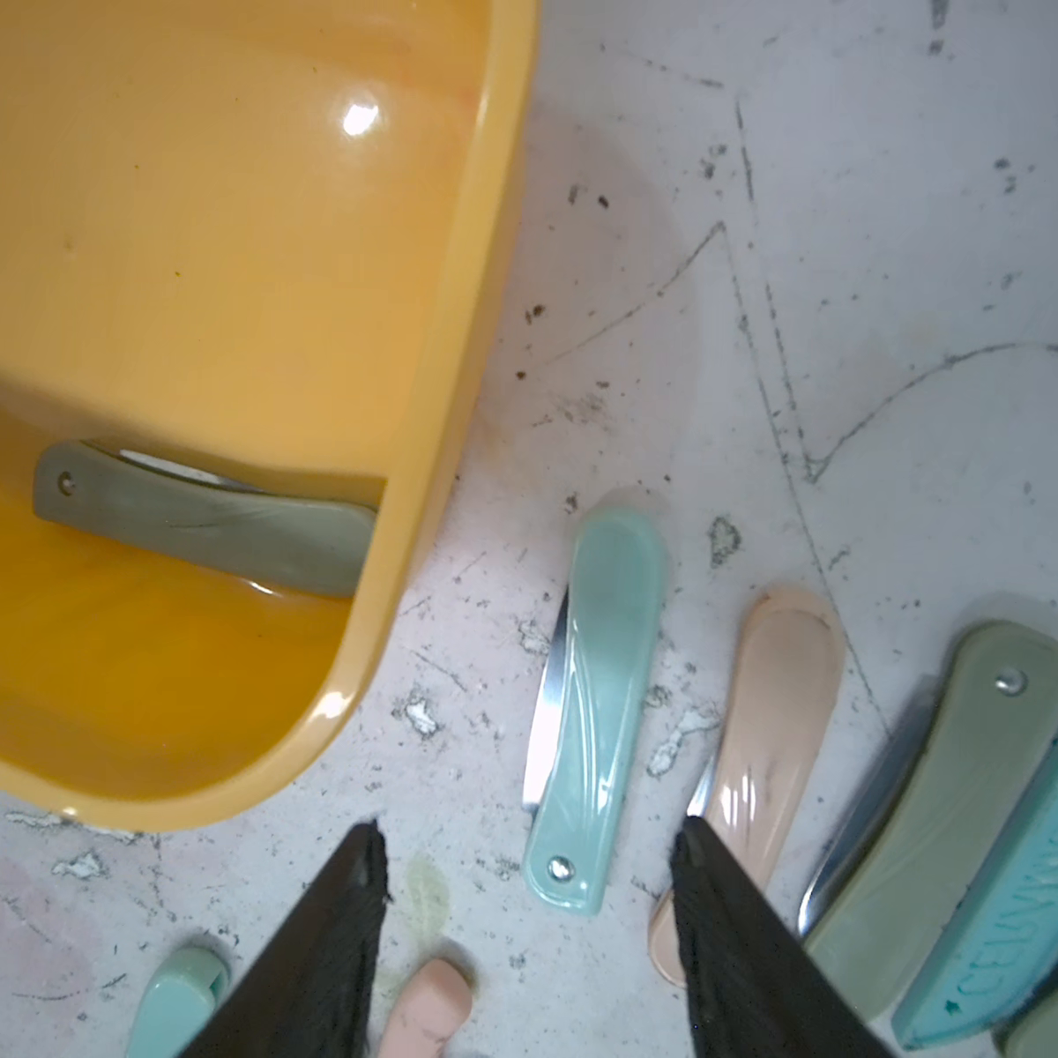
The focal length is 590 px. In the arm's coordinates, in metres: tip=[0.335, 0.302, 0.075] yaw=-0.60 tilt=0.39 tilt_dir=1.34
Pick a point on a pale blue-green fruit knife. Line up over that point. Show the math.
Pale blue-green fruit knife: pixel (596, 674)
Going straight down, the gripper lands at: (554, 719)
Offset right in the image: about 0.010 m
Offset up in the image: about 0.012 m
Image right, in the arm's axes = (cos(yaw), sin(yaw)) = (cos(-0.60), sin(-0.60)) = (0.825, -0.565)
Image up, in the arm's axes = (-sin(yaw), cos(yaw)) = (0.565, 0.825)
Move = offset right * image right + offset up * image up = 0.010 * (0.825, -0.565) + 0.012 * (0.565, 0.825) = (0.015, 0.004) m
New position = tip + move = (0.335, 0.302) + (0.015, 0.004) = (0.350, 0.306) m
Distance to move = sqrt(0.015^2 + 0.004^2) = 0.016 m
Lined up already (within 0.02 m)? 0.016 < 0.02, so yes
